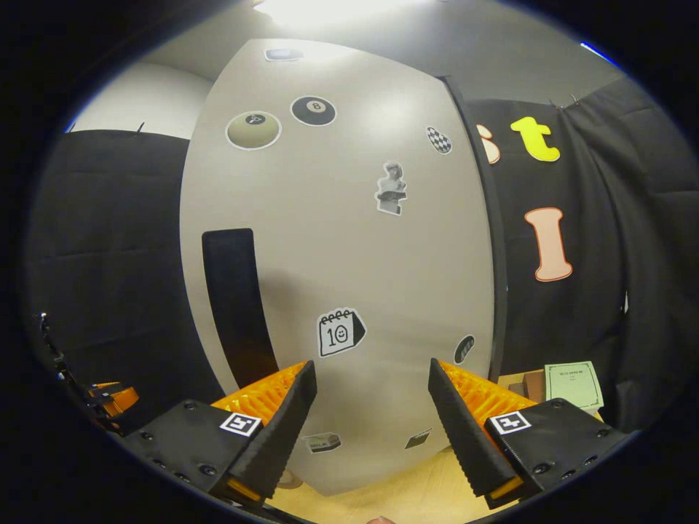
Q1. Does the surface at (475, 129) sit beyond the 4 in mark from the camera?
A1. yes

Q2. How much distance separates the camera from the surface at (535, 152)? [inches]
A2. 22.6 in or so.

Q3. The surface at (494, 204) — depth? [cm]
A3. It's roughly 26.9 cm from the lens.

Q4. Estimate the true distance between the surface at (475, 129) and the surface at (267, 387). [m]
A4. About 0.428 m apart.

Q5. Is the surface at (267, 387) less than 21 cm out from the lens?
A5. yes

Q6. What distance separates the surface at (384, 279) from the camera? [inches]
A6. That's 7.7 in.

